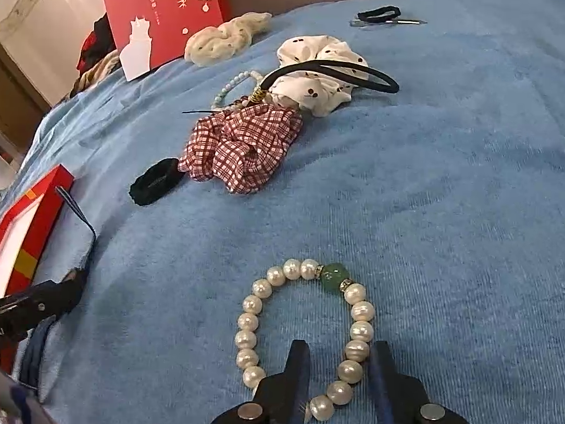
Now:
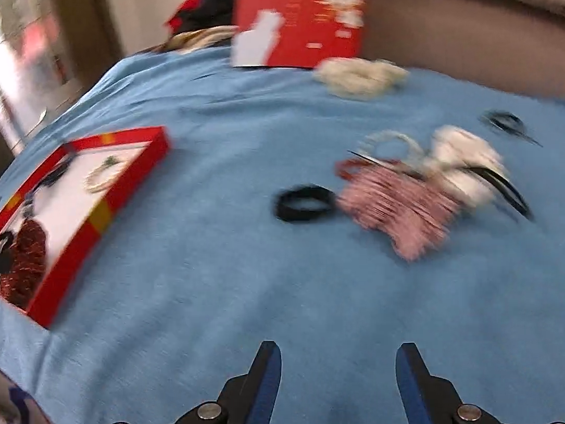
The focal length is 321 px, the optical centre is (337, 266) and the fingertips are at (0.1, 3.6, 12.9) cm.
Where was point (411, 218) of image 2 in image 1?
[235, 149]
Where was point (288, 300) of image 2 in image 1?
[136, 279]
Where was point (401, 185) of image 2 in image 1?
[229, 121]
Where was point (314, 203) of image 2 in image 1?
[160, 177]
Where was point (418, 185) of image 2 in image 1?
[247, 112]
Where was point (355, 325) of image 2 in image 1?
[188, 282]
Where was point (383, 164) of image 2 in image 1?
[224, 109]
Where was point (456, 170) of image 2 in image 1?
[280, 78]
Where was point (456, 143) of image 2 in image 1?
[290, 52]
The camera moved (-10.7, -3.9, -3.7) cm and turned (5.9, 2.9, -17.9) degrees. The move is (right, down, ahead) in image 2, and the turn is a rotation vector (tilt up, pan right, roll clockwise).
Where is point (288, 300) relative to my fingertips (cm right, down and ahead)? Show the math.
Same point in image 1: (136, 279)
Lens distortion: too large to triangulate
Depth: about 21.5 cm
Right of the camera = (x - centre x) * depth / focal length = (288 - 337) * 21.5 / 321 = -3.3 cm
Down from the camera = (y - centre y) * depth / focal length = (300 - 266) * 21.5 / 321 = 2.3 cm
From the fingertips = (right, down, depth) - fingertips = (-3.3, 2.3, 21.5) - (0.1, 3.6, 12.9) = (-3.4, -1.3, 8.6) cm
If I closed now, would that point be between the fingertips? no
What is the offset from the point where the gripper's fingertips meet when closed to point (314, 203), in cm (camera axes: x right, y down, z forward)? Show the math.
Same point in image 1: (160, 177)
Lens distortion: too large to triangulate
Depth: about 27.1 cm
Right of the camera = (x - centre x) * depth / focal length = (314 - 337) * 27.1 / 321 = -1.9 cm
Down from the camera = (y - centre y) * depth / focal length = (203 - 266) * 27.1 / 321 = -5.3 cm
From the fingertips = (right, down, depth) - fingertips = (-1.9, -5.3, 27.1) - (0.1, 3.6, 12.9) = (-2.0, -8.9, 14.2) cm
If I closed now, would that point be between the fingertips? no
